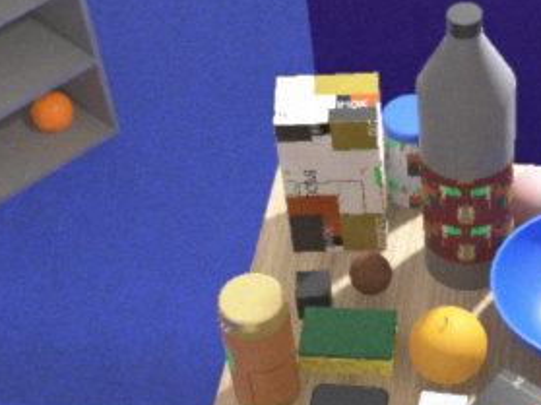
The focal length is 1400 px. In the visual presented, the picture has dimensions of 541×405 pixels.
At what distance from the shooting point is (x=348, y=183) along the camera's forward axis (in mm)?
1357

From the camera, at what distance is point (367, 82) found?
4.377 ft

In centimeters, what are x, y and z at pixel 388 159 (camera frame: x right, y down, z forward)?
(12.0, -4.3, 142.0)

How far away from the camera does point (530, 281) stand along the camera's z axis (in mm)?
1351

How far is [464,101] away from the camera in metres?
1.204

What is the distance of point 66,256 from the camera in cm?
274.2

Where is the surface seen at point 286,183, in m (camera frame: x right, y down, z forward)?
(0.015, -0.019, 1.361)

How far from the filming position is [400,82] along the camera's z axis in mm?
1744

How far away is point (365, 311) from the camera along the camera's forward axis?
133.2 cm

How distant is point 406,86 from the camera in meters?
1.746

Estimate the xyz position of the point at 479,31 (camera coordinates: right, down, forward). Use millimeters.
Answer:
(178, -145, 1185)

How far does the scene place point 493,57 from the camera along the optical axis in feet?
3.954
